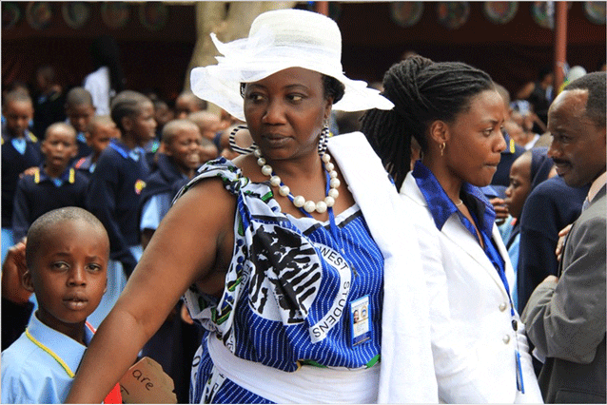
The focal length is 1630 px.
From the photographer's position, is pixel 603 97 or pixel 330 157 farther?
pixel 603 97

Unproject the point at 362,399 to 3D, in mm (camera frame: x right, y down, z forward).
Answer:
(152, 514, 4236)

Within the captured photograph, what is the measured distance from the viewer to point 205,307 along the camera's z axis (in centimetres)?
419

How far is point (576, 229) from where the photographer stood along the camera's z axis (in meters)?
5.19

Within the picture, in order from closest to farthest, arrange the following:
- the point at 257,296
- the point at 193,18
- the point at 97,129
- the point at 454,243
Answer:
the point at 257,296
the point at 454,243
the point at 97,129
the point at 193,18

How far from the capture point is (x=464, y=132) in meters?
5.03

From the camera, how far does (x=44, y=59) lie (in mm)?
28846

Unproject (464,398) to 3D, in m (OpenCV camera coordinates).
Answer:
(0.47, 0.57, 4.72)

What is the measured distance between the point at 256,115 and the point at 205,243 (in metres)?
0.40

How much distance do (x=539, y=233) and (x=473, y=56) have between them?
75.0ft

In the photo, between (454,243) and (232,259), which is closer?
(232,259)

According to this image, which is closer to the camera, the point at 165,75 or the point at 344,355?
the point at 344,355

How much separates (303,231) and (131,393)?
0.74 m

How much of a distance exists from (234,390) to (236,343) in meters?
0.17

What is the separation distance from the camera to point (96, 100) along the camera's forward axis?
2057 cm

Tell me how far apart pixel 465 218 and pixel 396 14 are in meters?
23.9

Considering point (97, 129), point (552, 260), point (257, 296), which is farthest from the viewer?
point (97, 129)

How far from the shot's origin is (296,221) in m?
4.14

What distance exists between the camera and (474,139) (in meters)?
5.02

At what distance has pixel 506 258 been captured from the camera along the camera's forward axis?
5295 mm

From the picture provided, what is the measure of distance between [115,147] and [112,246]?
0.91m

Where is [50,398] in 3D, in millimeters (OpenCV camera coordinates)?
(-643, 500, 4143)

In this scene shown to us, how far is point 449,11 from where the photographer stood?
28703 mm
